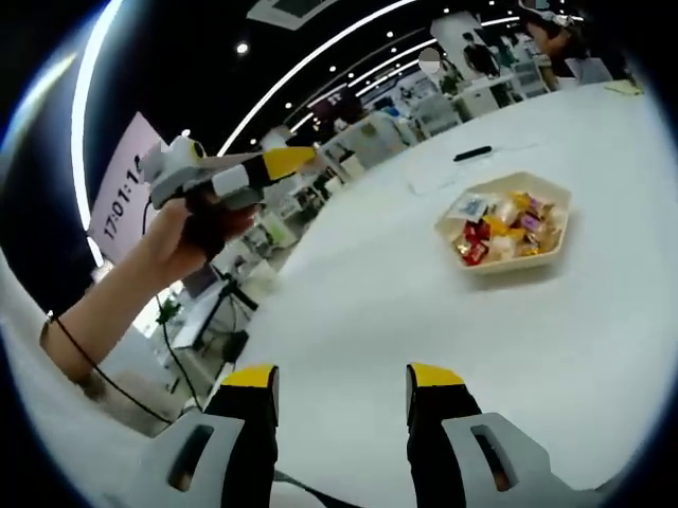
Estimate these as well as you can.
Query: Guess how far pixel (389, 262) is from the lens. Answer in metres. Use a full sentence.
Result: From the lens, pixel (389, 262) is about 0.38 m away.
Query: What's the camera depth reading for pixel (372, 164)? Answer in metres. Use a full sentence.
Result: The estimated depth of pixel (372, 164) from the camera is 1.31 m.
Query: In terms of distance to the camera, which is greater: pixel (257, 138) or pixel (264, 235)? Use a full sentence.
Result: Of pixel (257, 138) and pixel (264, 235), the one farther from the camera is pixel (257, 138).
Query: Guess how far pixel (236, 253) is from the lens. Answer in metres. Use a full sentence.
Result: The distance from the camera to pixel (236, 253) comes out to 4.26 m.
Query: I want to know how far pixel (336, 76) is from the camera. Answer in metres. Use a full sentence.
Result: The depth of pixel (336, 76) is 3.89 m.
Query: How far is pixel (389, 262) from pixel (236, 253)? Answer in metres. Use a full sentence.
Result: The actual distance between pixel (389, 262) and pixel (236, 253) is close to 4.49 m.
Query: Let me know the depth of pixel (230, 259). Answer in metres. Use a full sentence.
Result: The depth of pixel (230, 259) is 4.24 m.
